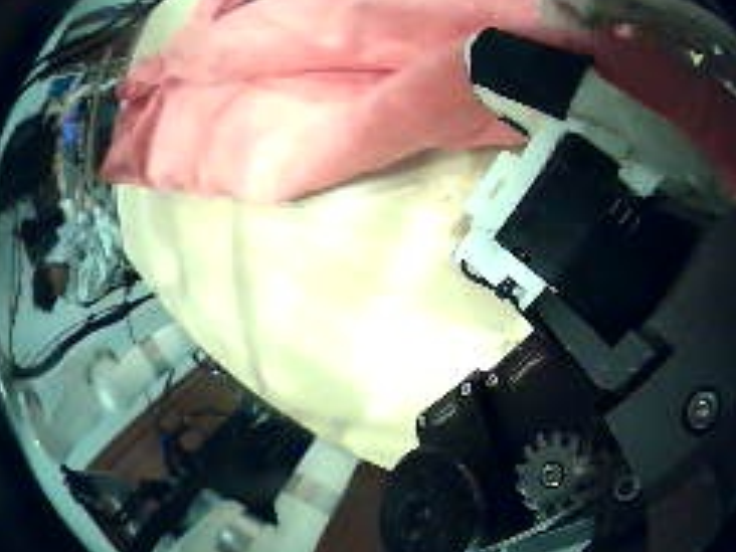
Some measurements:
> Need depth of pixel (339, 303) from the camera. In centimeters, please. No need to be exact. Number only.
20
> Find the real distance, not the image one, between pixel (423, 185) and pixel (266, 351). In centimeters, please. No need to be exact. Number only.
29
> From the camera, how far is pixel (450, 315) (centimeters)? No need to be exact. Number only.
17
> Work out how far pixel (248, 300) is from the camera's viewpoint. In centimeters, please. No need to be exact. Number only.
27
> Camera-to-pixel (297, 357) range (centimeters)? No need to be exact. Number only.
27
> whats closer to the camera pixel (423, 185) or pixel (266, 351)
pixel (423, 185)
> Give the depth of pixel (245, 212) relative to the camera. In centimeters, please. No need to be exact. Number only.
21
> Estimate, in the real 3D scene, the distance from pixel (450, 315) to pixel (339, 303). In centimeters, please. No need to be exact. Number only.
10
